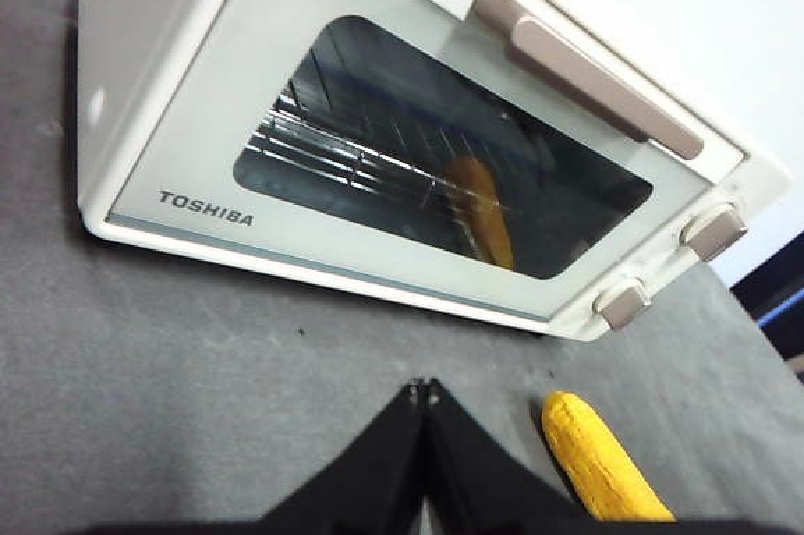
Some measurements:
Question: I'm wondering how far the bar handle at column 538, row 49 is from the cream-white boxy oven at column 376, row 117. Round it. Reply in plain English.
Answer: Straight-line distance, the cream-white boxy oven at column 376, row 117 to the bar handle at column 538, row 49: 7 cm.

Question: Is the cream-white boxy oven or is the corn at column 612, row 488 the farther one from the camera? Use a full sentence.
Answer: Depth comparison of the cream-white boxy oven and the corn at column 612, row 488: the farther is the corn.

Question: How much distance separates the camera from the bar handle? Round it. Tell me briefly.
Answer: The bar handle is at a depth of 22 cm.

